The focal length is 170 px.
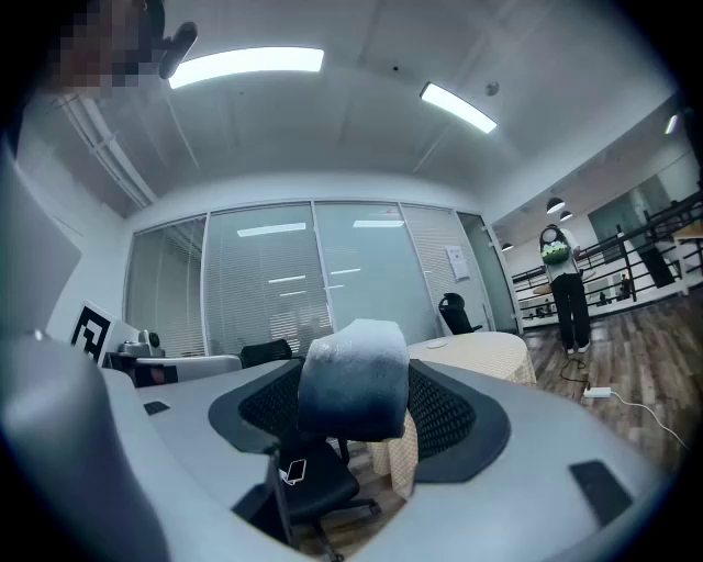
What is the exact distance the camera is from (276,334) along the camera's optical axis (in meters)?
1.217

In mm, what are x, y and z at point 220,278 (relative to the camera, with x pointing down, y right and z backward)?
(-12, -1129, -1193)

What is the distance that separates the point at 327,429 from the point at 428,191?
2.849 meters

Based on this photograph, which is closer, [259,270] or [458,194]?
[259,270]

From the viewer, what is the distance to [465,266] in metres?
2.005

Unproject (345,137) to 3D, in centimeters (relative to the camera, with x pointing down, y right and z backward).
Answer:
(-207.5, -10.7, -198.1)

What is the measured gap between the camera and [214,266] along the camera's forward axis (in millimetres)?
1202

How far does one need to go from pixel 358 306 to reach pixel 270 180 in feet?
5.375

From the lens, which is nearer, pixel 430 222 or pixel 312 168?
pixel 312 168

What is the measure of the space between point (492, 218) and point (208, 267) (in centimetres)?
420.1

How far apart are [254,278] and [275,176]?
118.4 cm

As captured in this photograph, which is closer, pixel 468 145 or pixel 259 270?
pixel 259 270

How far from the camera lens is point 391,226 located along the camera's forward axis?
1829 millimetres

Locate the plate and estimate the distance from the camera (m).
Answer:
[439,345], 1.087 m

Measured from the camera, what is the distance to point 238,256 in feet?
4.217

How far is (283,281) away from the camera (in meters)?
1.346

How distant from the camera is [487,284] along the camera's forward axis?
224.1cm

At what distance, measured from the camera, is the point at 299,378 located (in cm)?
8.5
